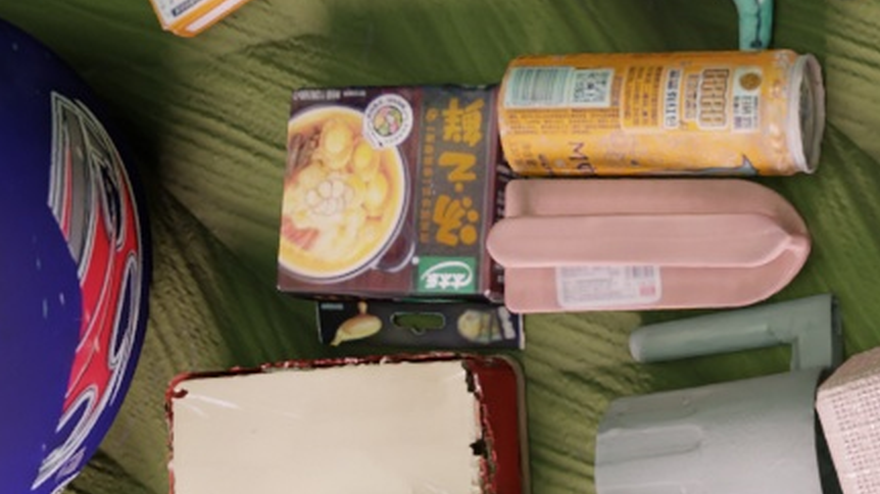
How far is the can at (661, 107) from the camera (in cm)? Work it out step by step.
Opposite edges: (497, 115), (824, 113)
True span parallel to the image plane ~ 15.3 cm
Span in the image = sqrt((824 - 497)**2 + (115 - 113)**2) = 327 px
Focal length ~ 1870 px
Distance from the camera = focal length * true span / span in the image = 1870 * 15.3 / 327 = 87.5 cm
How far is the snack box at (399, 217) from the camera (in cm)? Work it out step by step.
Opposite edges: (399, 86), (399, 347)
True span parallel to the image plane ~ 12.8 cm
Span in the image = 347 - 86 = 261 px
Distance from the camera = focal length * true span / span in the image = 1870 * 12.8 / 261 = 91.7 cm
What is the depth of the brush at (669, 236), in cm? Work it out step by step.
Opposite edges: (485, 247), (810, 241)
True span parallel to the image plane ~ 15.0 cm
Span in the image = sqrt((810 - 485)**2 + (247 - 241)**2) = 325 px
Distance from the camera = focal length * true span / span in the image = 1870 * 15.0 / 325 = 86.3 cm
